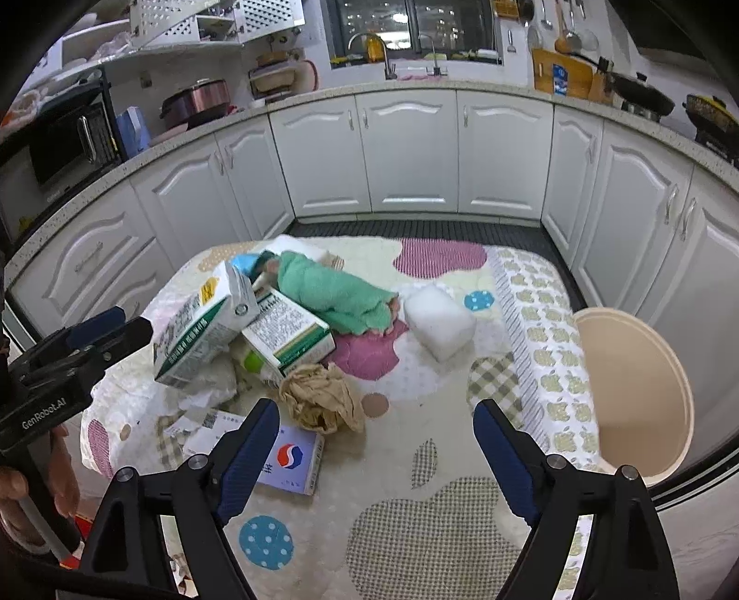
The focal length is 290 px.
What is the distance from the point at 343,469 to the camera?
0.179 meters

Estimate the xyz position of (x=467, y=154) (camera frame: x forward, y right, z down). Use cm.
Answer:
(110.3, 45.1, -81.8)

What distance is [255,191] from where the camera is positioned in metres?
1.126

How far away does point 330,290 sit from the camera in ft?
0.796

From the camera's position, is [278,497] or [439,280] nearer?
[278,497]

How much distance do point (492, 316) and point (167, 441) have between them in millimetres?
330

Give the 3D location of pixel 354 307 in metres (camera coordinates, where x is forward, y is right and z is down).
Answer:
(0.246, -0.015, -0.018)

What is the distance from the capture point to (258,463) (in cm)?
8.6

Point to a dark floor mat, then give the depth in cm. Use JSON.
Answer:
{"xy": [416, 229], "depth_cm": 137.2}

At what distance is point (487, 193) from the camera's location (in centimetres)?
123.4

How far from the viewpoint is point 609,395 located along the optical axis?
37.2 centimetres

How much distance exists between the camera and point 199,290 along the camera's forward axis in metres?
0.205

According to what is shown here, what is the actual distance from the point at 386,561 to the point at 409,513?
37mm

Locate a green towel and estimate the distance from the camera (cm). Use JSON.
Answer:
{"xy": [337, 296], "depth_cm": 24.4}

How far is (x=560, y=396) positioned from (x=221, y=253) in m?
0.496

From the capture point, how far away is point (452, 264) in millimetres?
310

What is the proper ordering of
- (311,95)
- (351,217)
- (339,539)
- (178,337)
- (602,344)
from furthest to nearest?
(351,217) → (311,95) → (602,344) → (178,337) → (339,539)

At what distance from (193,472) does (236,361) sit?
19.8 cm

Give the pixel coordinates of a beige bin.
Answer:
(633, 388)

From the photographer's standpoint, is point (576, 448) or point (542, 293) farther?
point (542, 293)

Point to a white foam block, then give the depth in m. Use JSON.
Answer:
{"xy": [439, 323], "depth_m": 0.216}
